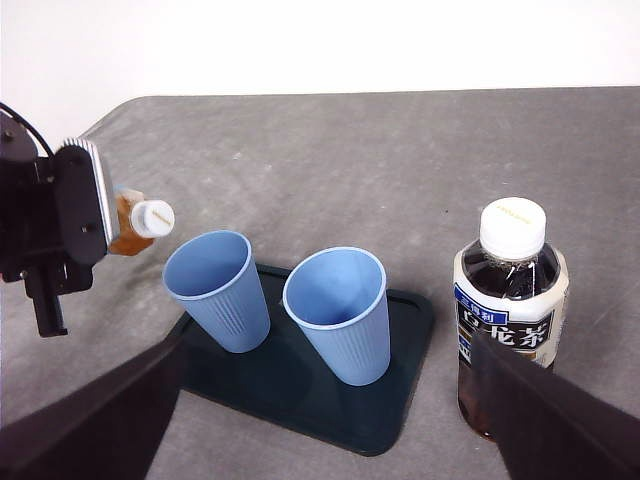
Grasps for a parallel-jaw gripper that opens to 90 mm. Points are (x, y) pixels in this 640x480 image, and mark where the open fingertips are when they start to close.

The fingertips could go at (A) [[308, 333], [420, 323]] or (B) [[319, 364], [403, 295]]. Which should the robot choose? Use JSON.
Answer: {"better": "B", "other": "finger_hits_object"}

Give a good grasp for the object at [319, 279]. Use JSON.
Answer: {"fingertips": [[287, 322], [392, 288]]}

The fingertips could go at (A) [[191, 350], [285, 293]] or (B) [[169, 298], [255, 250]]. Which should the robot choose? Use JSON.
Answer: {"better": "B", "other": "slips"}

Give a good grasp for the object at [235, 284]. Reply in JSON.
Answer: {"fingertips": [[174, 308], [260, 257]]}

